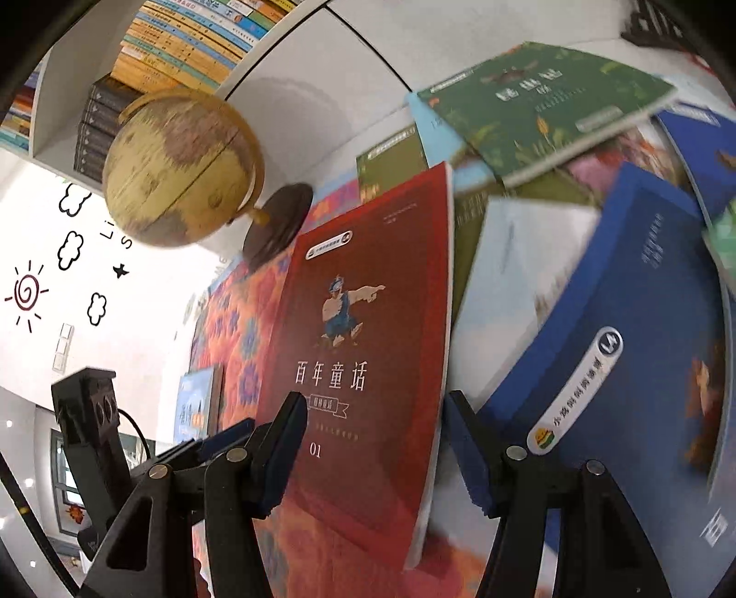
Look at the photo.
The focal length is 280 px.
From the point at (514, 278), how far is the point at (285, 310)? [inches] -> ~7.2 in
The point at (493, 463) and the point at (403, 476): distance? [inches] -> ~2.3 in
What is the distance between the camera and the point at (476, 381)? [inches] -> ~4.7 in
For the log: distance between the point at (476, 381) and the point at (586, 463)? [inches] -> ~2.5 in
What is the depth value of the point at (403, 476)? [inches] -> ~4.5 in
Which has the larger distance to the camera, the point at (179, 409) or the point at (514, 278)? -> the point at (179, 409)
